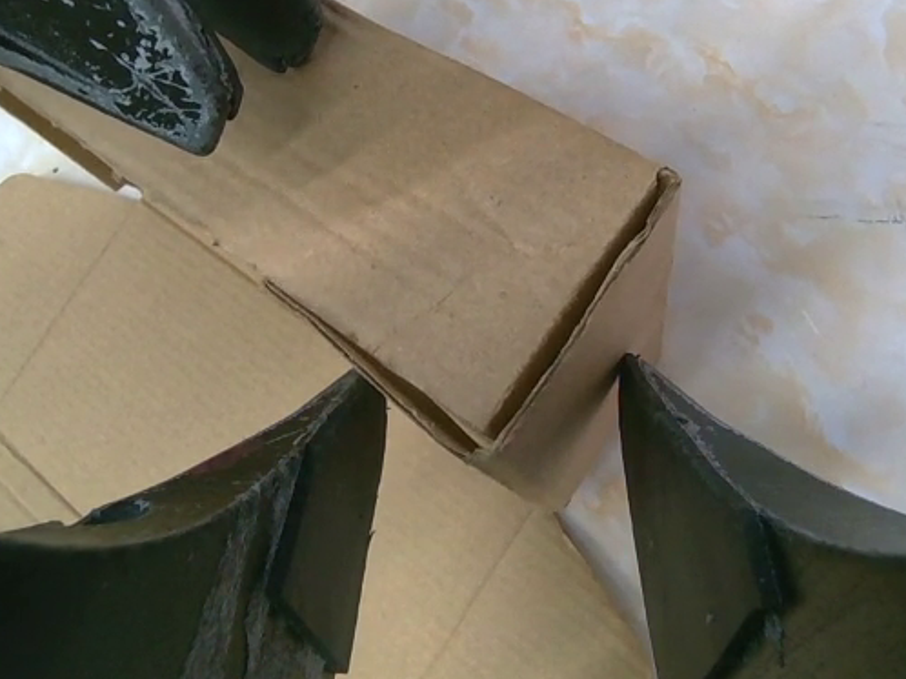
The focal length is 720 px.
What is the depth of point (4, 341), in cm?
24.5
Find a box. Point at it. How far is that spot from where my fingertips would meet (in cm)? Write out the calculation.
Where the fingertips would meet: pixel (504, 377), depth ~ 14.9 cm
Box: pixel (472, 243), depth ~ 11.1 cm
Ahead = object depth - fingertip depth = 11.1 - 14.9 = -3.8 cm
Right of the fingertips ~ -0.4 cm
Down from the fingertips ~ -2.6 cm
Straight-line distance = sqrt(ahead**2 + right**2 + down**2) = sqrt((-3.8)**2 + (-0.4)**2 + (-2.6)**2) = 4.6 cm
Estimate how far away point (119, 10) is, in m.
0.092
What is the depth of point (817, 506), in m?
0.078
